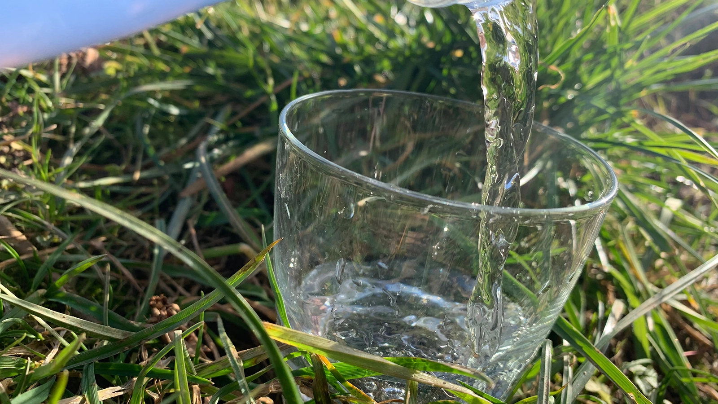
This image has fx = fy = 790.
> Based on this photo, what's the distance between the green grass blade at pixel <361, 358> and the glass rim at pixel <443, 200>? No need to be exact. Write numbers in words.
Four centimetres.
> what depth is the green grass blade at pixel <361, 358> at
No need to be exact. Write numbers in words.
Eighteen centimetres.
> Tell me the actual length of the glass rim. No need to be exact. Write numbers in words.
Eight centimetres.
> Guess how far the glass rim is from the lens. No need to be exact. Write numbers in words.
Eighteen centimetres.
